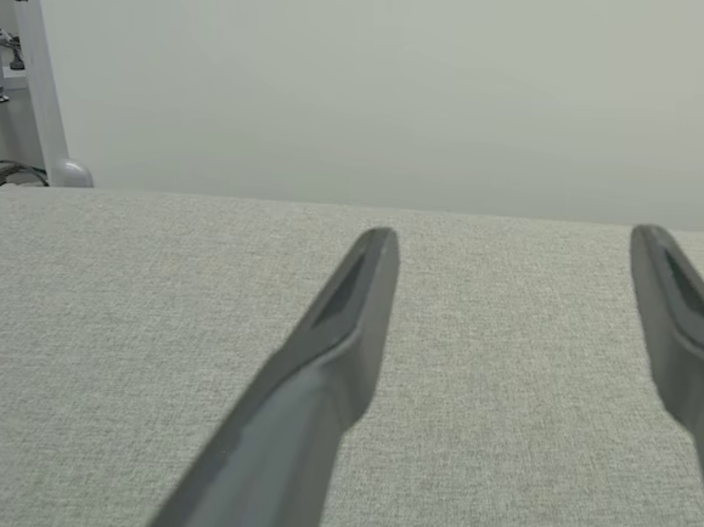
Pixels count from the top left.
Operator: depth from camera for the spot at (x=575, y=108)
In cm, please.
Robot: The spot at (x=575, y=108) sits 60.7 cm from the camera.
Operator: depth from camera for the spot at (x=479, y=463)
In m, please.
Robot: Along the camera's viewing axis, the spot at (x=479, y=463) is 0.257 m out.
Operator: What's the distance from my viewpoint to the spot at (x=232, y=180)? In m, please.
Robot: From the viewpoint of this photo, the spot at (x=232, y=180) is 0.737 m away.
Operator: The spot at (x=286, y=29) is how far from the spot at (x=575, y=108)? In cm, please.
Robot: The actual distance between the spot at (x=575, y=108) and the spot at (x=286, y=29) is close to 31.7 cm.
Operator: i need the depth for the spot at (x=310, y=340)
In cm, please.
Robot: The camera sees the spot at (x=310, y=340) at a depth of 8.5 cm.
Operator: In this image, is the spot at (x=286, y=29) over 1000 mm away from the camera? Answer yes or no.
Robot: No.
